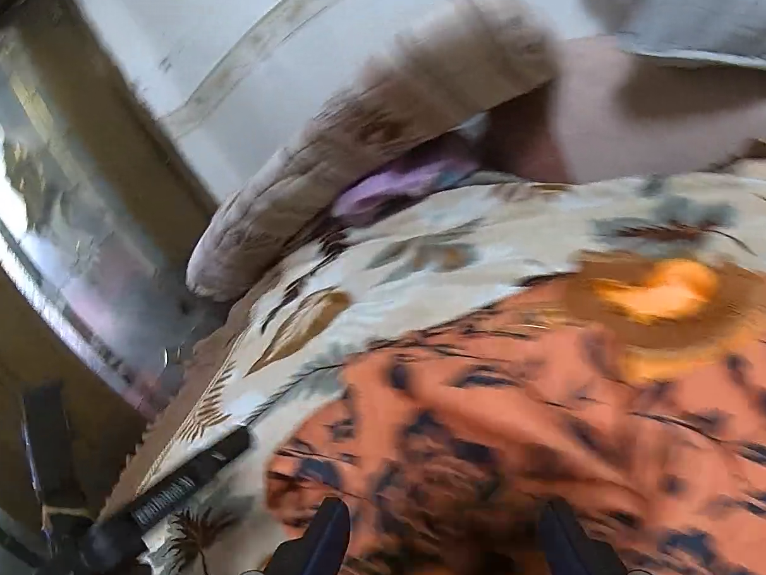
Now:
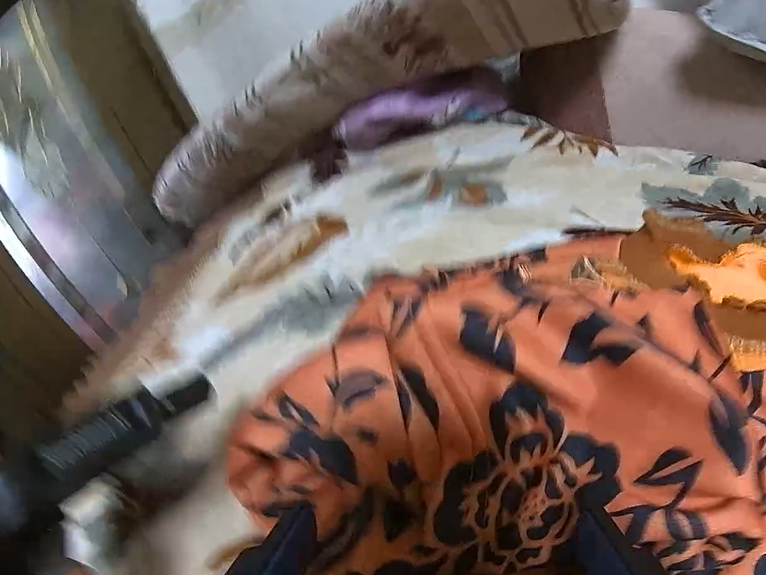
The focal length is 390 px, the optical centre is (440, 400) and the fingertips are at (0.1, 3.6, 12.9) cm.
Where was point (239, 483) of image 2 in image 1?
[274, 505]
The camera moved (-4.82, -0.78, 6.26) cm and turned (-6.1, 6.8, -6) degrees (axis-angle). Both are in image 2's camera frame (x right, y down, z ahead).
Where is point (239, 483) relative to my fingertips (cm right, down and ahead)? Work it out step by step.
Match in image 1: (274, 505)
Lens distortion: large, but it has little effect on this depth
With the camera's turn undone = (274, 505) rotated by (6.1, -6.8, 6) degrees = (212, 446)
Shift in y = 446 - 483 = -37 px
Pixels from centre = 446 - 400 = 46 px
Depth = (focal length · move down - pixels from centre · move ahead) / shift = (390 · (-0.78) - 46 · 6.26) / (-37) = (-304.2 - 287.96) / (-37) = -592.16 / (-37) = 16.0 cm
Right of the camera ≈ -9.3 cm
Down from the camera ≈ 3.8 cm
Offset = (right, down, depth) - fingertips = (-9.3, 3.8, 16.0) - (0.1, 3.6, 12.9) = (-9.4, 0.2, 3.1) cm
Between the fingers? no
